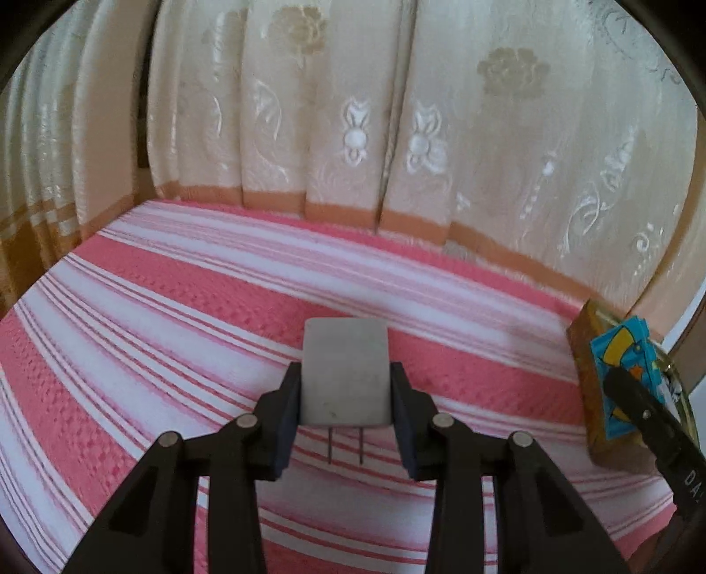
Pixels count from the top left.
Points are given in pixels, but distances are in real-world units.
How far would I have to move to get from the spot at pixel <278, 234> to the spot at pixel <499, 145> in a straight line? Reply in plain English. About 29.2 cm apart.
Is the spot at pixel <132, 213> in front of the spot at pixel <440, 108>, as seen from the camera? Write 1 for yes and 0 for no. 0
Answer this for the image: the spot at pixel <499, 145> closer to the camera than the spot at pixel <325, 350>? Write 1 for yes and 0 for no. 0
